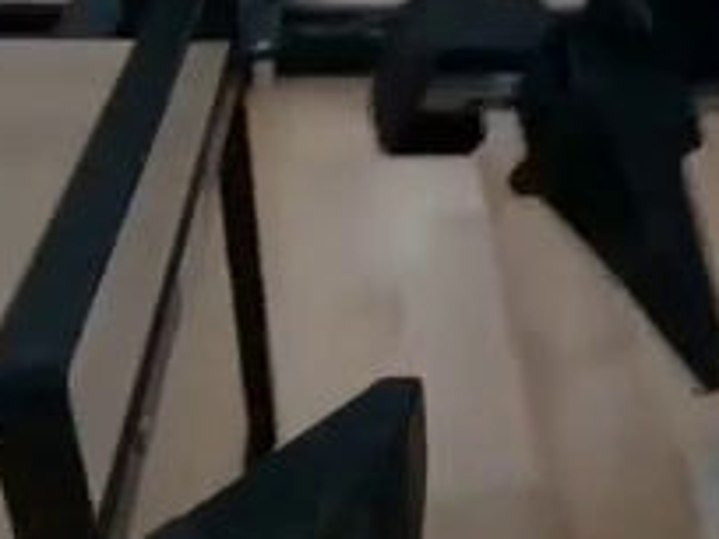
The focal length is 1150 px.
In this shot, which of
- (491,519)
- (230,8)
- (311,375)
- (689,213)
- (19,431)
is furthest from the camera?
(311,375)

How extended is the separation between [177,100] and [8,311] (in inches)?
3.32

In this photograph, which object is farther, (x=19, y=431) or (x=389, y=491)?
(x=19, y=431)

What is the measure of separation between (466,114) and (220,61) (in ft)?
0.210

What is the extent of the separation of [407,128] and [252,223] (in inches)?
3.15

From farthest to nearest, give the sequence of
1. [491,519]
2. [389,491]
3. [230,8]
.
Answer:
[491,519]
[230,8]
[389,491]

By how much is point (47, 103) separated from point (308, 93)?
1.235 feet

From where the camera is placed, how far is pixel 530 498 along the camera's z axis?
1.256ft

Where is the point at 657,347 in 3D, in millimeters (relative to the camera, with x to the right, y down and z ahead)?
(121, 32, 454)

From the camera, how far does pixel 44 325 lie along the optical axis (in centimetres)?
15.9

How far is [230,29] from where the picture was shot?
12.48 inches

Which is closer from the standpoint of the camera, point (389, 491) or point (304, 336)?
point (389, 491)

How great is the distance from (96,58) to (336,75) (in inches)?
14.77

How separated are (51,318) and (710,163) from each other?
49.2cm

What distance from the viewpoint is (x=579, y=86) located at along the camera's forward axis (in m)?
0.274

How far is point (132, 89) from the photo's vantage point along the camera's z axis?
0.223 metres

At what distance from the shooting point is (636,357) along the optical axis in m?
0.450

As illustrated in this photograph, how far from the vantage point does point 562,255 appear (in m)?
0.517

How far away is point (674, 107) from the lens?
27.7 centimetres

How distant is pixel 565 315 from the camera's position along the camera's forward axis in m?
0.475

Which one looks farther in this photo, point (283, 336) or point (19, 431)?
point (283, 336)

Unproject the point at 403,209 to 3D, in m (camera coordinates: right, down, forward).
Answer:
(0.022, -0.029, 0.552)

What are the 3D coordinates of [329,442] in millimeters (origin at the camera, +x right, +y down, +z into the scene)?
(-2, 14, 92)
